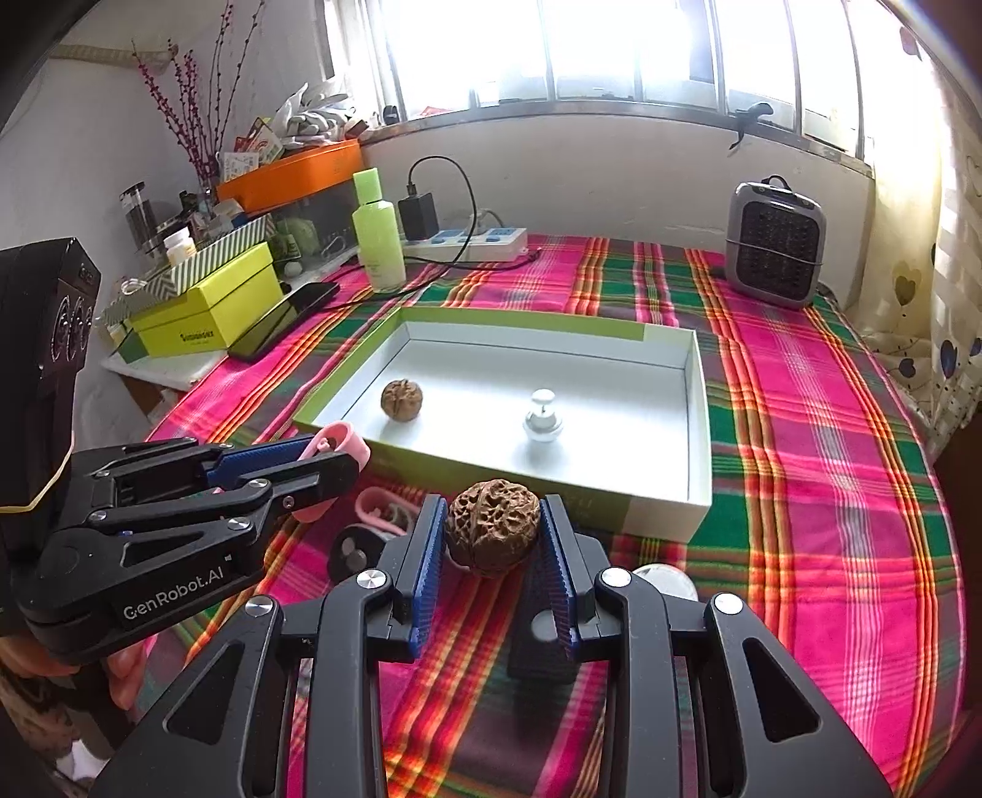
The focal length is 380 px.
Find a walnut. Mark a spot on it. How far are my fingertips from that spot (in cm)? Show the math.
Where the fingertips would meet: at (490, 516), depth ≈ 12.9 cm
Walnut: at (492, 526), depth ≈ 10.0 cm
Forward = object depth - fingertip depth = 10.0 - 12.9 = -2.9 cm
Right of the fingertips ≈ 0.0 cm
Down from the fingertips ≈ -0.5 cm
Total distance = √(forward² + right² + down²) = √((-2.9)² + 0.0² + (-0.5)²) = 2.9 cm
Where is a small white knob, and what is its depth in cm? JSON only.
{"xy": [542, 418], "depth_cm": 21.5}
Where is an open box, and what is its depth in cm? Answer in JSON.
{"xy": [696, 423], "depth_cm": 19.7}
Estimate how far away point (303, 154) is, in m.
0.44
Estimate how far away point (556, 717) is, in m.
0.12
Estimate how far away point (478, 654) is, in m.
0.14
